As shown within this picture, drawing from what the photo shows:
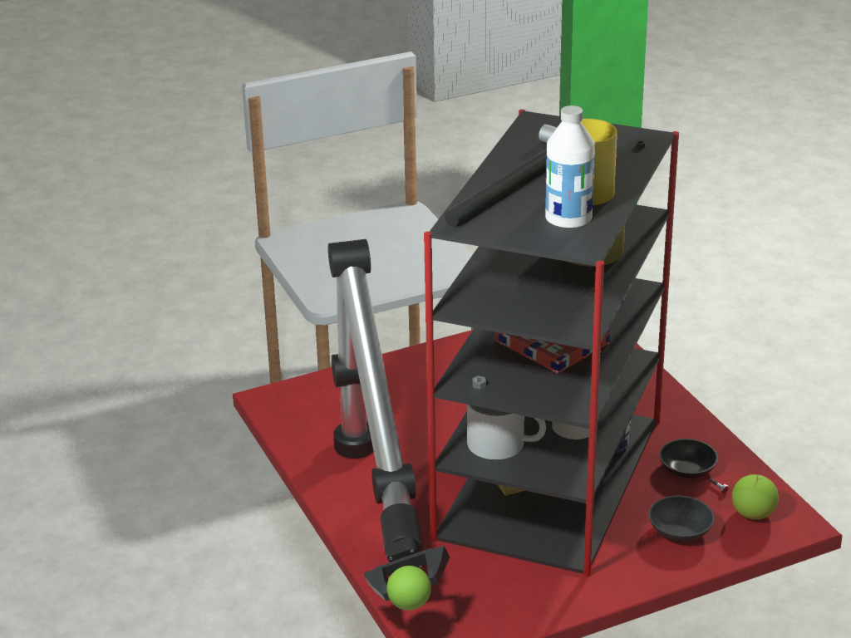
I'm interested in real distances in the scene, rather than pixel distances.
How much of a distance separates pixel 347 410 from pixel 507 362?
0.357m

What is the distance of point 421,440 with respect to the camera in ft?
9.740

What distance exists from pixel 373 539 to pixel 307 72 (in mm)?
1522

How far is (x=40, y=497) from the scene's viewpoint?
4.006 m

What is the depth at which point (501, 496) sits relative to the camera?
2.822m

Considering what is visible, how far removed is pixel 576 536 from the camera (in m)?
2.732

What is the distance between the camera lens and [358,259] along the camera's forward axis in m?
2.692

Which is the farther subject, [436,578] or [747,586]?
[747,586]

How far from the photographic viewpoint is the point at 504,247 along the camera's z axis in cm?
241.2

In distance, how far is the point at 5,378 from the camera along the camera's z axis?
4.431 metres

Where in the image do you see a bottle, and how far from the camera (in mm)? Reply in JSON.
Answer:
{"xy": [569, 171], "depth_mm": 2406}

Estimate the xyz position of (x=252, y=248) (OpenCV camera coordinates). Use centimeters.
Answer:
(-50.1, -20.3, 498.1)

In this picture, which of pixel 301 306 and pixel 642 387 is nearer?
pixel 642 387

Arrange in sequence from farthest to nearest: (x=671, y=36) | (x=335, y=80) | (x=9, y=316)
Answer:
(x=671, y=36) > (x=9, y=316) > (x=335, y=80)

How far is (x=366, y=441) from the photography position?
2915 mm

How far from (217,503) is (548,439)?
4.730 feet

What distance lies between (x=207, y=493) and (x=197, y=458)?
14.5 cm

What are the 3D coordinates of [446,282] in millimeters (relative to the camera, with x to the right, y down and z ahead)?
(48, -84, 3903)
